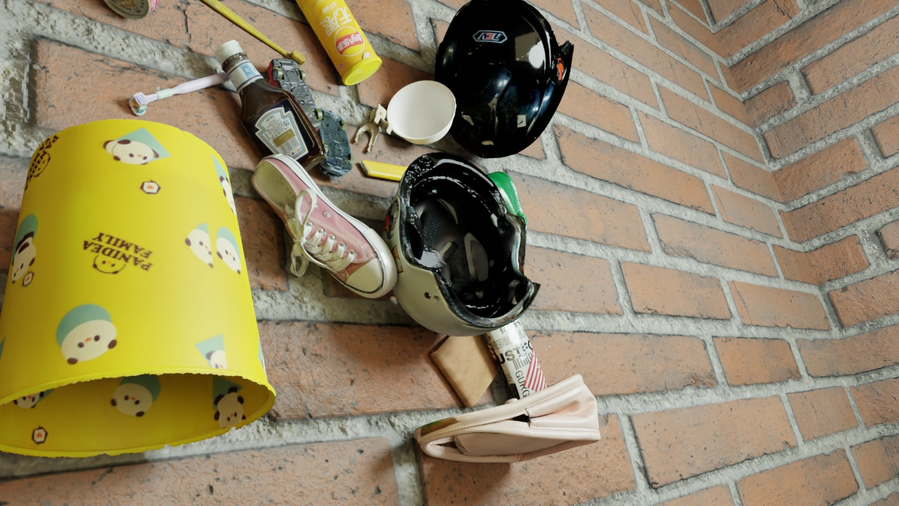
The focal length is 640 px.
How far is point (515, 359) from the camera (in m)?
0.99
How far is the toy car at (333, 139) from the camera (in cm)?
96.1
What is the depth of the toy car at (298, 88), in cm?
93.7
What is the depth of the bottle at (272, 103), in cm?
87.6
